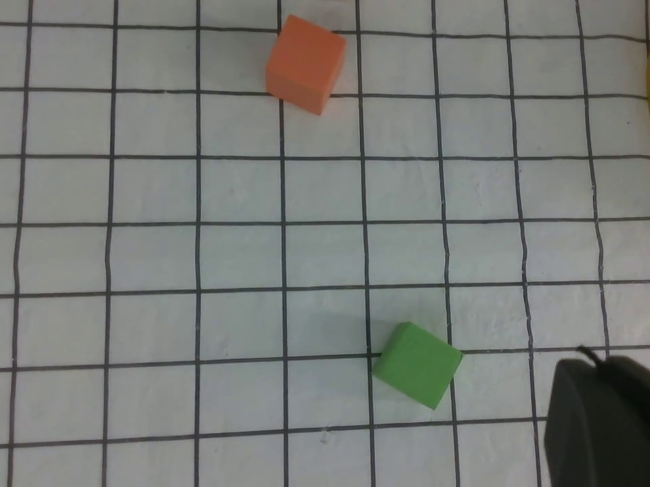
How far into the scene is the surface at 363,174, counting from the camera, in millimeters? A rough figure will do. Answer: It's 371 mm away.
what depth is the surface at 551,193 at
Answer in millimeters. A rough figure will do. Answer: Close to 375 mm.
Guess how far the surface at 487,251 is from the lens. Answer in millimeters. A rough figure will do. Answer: About 367 mm from the camera.
